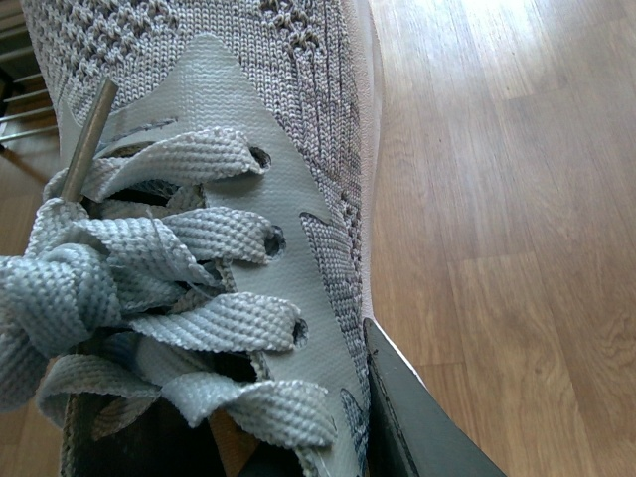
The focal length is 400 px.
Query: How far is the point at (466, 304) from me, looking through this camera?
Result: 49.2 centimeters
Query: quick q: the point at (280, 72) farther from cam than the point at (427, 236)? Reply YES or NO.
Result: NO
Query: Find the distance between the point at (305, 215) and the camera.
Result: 7.4 centimeters
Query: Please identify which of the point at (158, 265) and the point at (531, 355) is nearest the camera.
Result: the point at (158, 265)
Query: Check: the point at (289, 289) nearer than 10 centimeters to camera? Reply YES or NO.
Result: YES
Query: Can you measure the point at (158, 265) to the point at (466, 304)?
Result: 48.2 centimeters
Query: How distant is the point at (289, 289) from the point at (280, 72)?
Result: 4.5 centimeters
